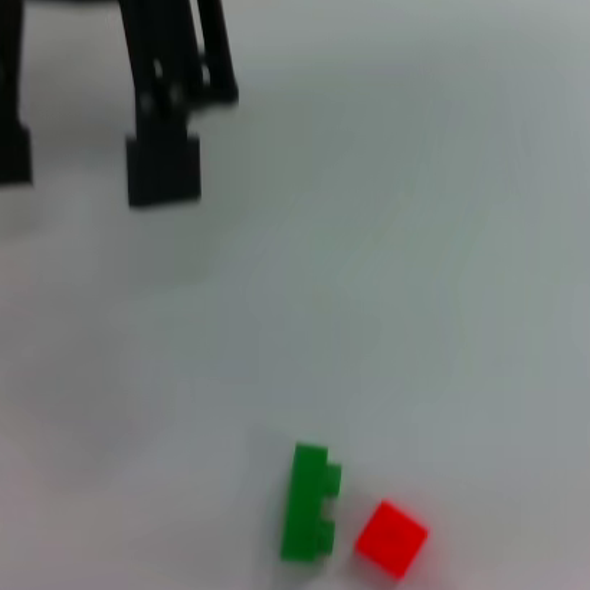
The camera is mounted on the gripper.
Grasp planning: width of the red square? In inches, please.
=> 0.6 in
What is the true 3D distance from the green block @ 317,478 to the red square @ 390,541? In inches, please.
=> 1.0 in
